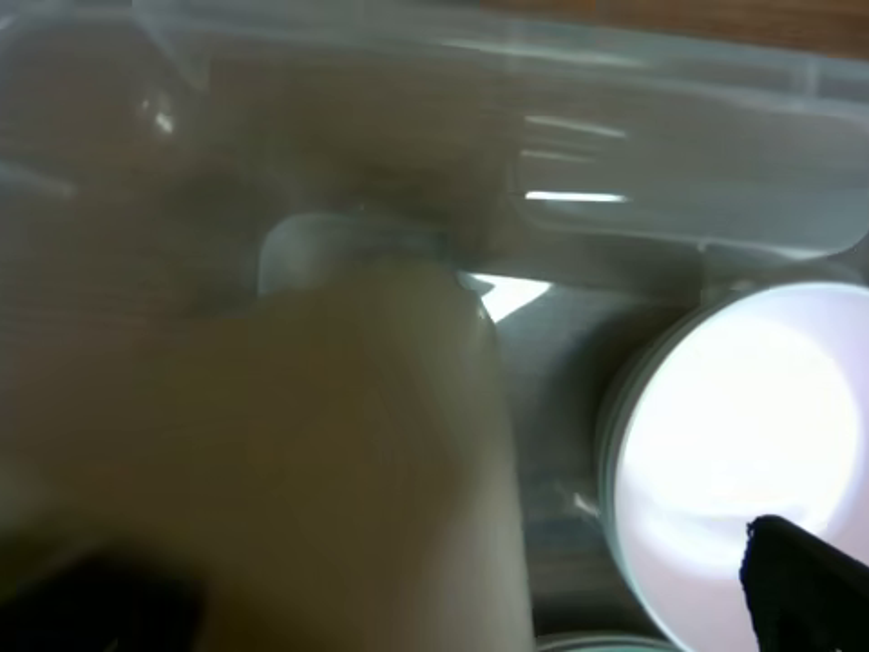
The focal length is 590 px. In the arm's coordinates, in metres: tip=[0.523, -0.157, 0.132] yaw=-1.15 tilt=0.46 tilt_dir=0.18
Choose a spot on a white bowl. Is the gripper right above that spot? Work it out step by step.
White bowl: at (806, 435)
Where the gripper would land: (439, 411)
Gap right in the image ≈ 0.117 m
Gap up in the image ≈ -0.001 m
Image right, in the arm's axes = (cos(yaw), sin(yaw)) = (cos(-1.15), sin(-1.15)) = (0.408, -0.913)
Image up, in the arm's axes = (-sin(yaw), cos(yaw)) = (0.913, 0.408)
Move = gap right × image right + gap up × image up = 0.117 × (0.408, -0.913) + (-0.001) × (0.913, 0.408) = (0.047, -0.107) m
Target = tip + move = (0.523, -0.157) + (0.047, -0.107) = (0.570, -0.264) m
Length of the move = √(0.047² + (-0.107)²) = 0.117 m
Lined up (within 0.02 m)? 0.117 ≥ 0.02, so no
